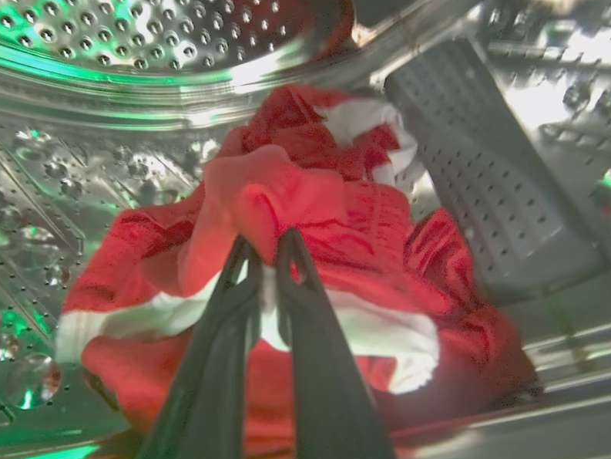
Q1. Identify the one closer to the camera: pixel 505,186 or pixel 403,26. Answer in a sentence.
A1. Weighing pixel 505,186 against pixel 403,26 for camera distance, the nearer is pixel 505,186.

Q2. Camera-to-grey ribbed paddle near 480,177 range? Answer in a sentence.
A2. In this image, the depth of the grey ribbed paddle near 480,177 is roughly 239 millimetres.

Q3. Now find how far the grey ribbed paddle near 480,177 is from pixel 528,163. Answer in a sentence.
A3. A string stretched from pixel 528,163 to the grey ribbed paddle near 480,177 would measure 26 millimetres.

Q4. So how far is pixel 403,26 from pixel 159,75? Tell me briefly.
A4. The straight-line distance between pixel 403,26 and pixel 159,75 is 213 millimetres.

